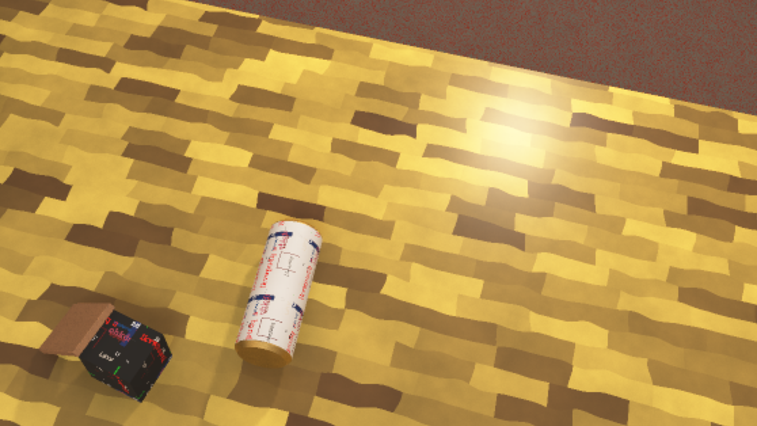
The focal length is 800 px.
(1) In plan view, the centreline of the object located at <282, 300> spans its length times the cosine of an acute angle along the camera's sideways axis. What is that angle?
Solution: roughly 80°
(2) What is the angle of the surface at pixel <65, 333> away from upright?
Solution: roughly 47°
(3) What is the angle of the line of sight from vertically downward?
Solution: roughly 32°
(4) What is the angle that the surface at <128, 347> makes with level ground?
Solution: roughly 0°
